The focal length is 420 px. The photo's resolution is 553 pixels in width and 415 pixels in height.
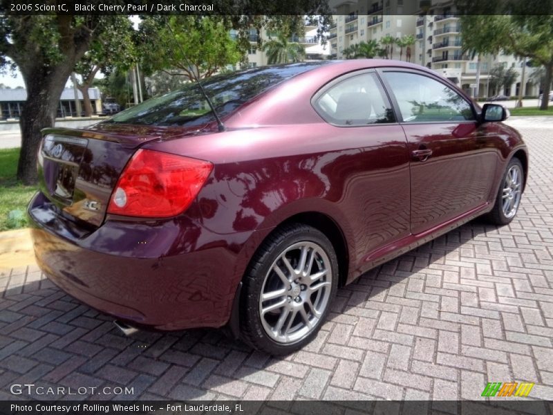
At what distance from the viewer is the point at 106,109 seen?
227 feet

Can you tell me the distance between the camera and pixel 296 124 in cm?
230

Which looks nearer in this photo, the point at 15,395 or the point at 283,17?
the point at 15,395

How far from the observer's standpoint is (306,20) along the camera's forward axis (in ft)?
39.5

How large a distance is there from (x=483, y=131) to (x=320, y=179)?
2161mm

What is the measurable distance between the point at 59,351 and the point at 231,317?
1182mm

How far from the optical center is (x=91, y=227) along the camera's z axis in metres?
2.05

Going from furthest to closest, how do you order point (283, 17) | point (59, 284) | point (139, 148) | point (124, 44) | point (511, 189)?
1. point (283, 17)
2. point (124, 44)
3. point (511, 189)
4. point (59, 284)
5. point (139, 148)

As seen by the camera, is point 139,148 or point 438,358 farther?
point 438,358

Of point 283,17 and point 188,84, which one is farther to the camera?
point 283,17

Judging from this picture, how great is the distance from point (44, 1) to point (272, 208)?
638cm

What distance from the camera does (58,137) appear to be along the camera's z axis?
7.81ft

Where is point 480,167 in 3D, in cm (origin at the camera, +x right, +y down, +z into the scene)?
(177, -35, 367)

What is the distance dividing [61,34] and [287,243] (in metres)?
7.00

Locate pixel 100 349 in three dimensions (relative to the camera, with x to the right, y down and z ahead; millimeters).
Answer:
(-1038, 838, 2486)

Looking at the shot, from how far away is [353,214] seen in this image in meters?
2.53

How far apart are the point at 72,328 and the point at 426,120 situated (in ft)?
9.44

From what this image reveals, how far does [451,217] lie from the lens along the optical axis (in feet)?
11.4

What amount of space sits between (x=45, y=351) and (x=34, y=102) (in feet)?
20.4

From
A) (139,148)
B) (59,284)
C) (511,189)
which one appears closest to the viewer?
(139,148)

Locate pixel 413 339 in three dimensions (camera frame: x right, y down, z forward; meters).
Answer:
(0.81, 0.78, 2.49)

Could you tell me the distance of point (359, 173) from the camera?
99.3 inches

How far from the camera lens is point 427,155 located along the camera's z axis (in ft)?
9.80
